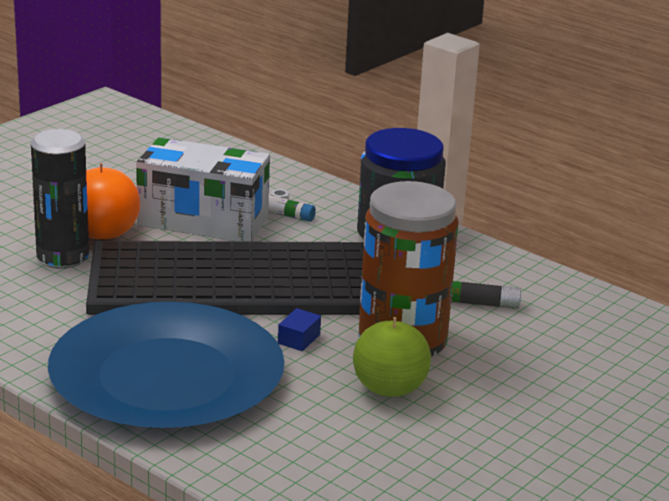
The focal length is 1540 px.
**What's the camera's distance to the plate? (in meters) Leave out the unit.**
1.39

**Determine the physical width of the box at (203, 189). (in meters) Leave out the unit.**
0.10

**Compute the depth of the battery in camera coordinates. (in meters) Leave out the unit.**
1.51

**Check the length of the box at (203, 189). (in meters) Leave out the unit.**
0.14

